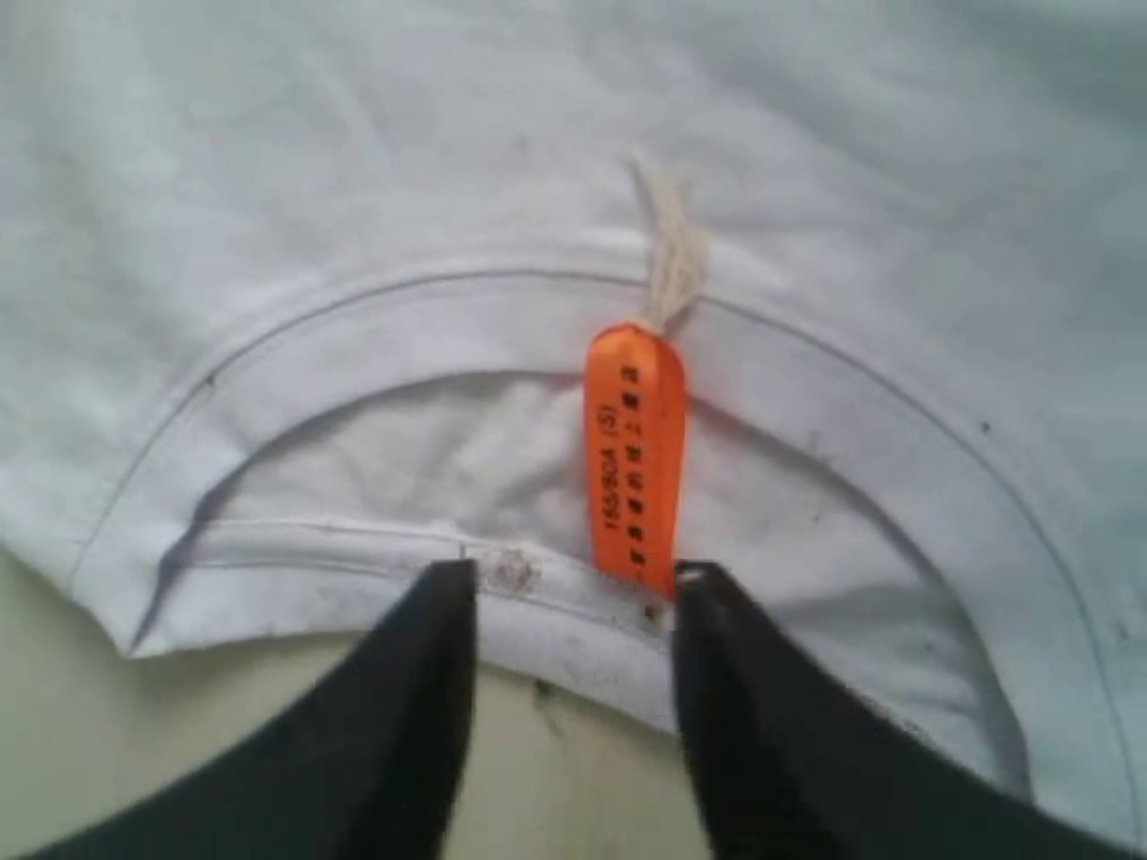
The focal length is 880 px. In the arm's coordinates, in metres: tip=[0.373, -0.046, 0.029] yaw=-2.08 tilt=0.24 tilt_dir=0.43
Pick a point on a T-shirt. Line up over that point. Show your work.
T-shirt: at (325, 242)
Going straight down, the gripper lands at: (618, 528)
Offset right in the picture ≈ -0.059 m
Offset up in the picture ≈ 0.048 m
Picture right, in the arm's axes = (cos(yaw), sin(yaw)) = (cos(-2.08), sin(-2.08)) = (-0.487, -0.873)
Picture up, in the arm's axes = (-sin(yaw), cos(yaw)) = (0.873, -0.487)
Move = offset right × picture right + offset up × picture up = -0.059 × (-0.487, -0.873) + 0.048 × (0.873, -0.487) = (0.071, 0.028) m
New position = tip + move = (0.373, -0.046) + (0.071, 0.028) = (0.444, -0.018) m
Length of the move = √(0.071² + 0.028²) = 0.076 m
Lined up to begin with (within 0.02 m)? 0.076 ≥ 0.02, so no
